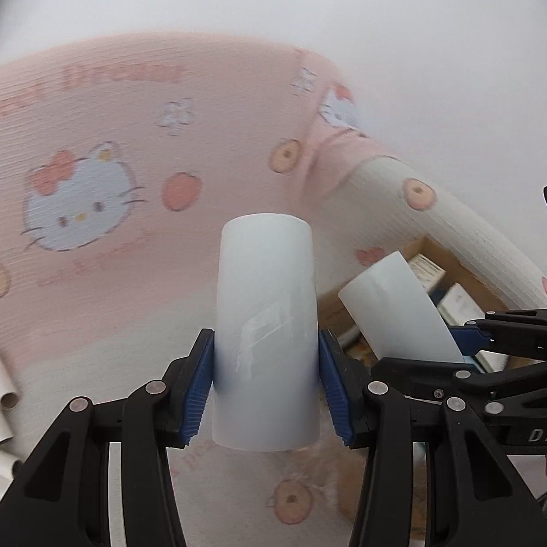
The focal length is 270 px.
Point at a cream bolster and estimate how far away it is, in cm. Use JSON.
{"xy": [443, 229], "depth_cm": 35.8}
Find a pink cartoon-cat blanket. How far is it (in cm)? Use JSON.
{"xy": [100, 148], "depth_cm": 29.9}
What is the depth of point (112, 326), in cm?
38.6
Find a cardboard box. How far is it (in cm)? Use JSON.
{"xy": [427, 254], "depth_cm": 36.6}
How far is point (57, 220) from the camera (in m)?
0.303
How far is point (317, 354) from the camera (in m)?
0.110
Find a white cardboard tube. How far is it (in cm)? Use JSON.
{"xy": [264, 327], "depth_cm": 10.5}
